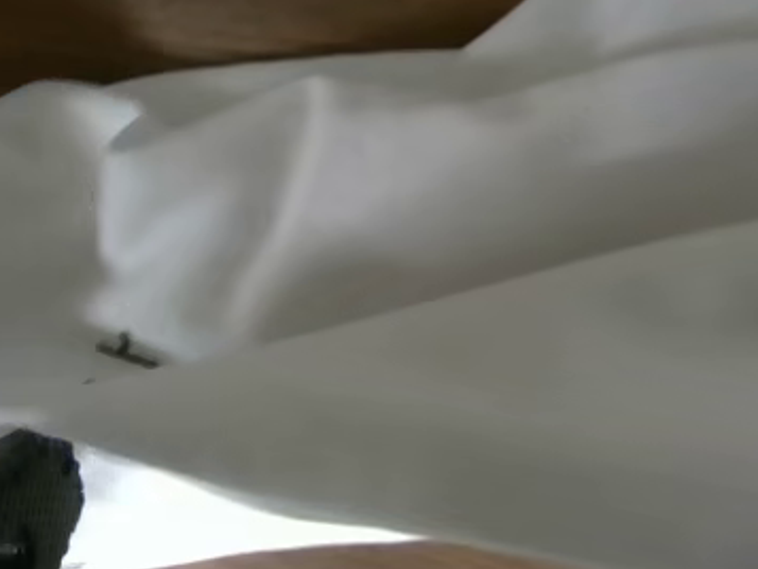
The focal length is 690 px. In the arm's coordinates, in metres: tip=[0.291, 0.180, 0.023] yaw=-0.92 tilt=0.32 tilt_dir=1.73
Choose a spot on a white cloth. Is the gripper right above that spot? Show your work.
White cloth: at (593, 291)
Where the gripper would land: (431, 381)
Gap right in the image ≈ 0.024 m
Gap up in the image ≈ 0.015 m
Image right, in the arm's axes = (cos(yaw), sin(yaw)) = (cos(-0.92), sin(-0.92)) = (0.606, -0.796)
Image up, in the arm's axes = (-sin(yaw), cos(yaw)) = (0.796, 0.606)
Move = gap right × image right + gap up × image up = 0.024 × (0.606, -0.796) + 0.015 × (0.796, 0.606) = (0.026, -0.010) m
Goal = tip + move = (0.291, 0.180) + (0.026, -0.010) = (0.317, 0.170) m
Distance to move = √(0.026² + (-0.010)²) = 0.028 m
Lined up (within 0.02 m)? 0.028 ≥ 0.02, so no
